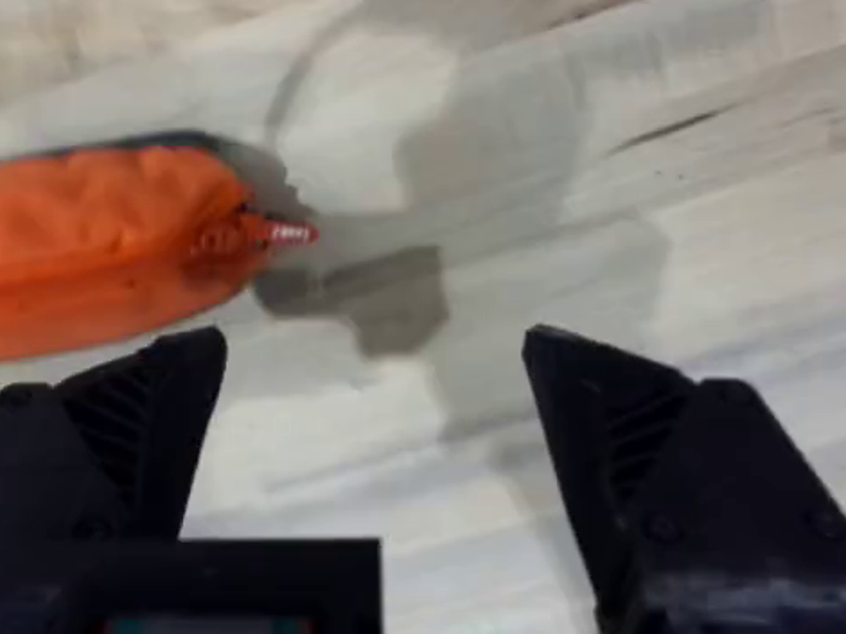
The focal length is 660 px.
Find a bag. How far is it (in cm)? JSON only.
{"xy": [2, 257], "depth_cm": 22.7}
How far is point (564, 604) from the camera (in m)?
0.361
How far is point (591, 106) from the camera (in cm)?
29.3
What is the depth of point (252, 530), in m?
0.355
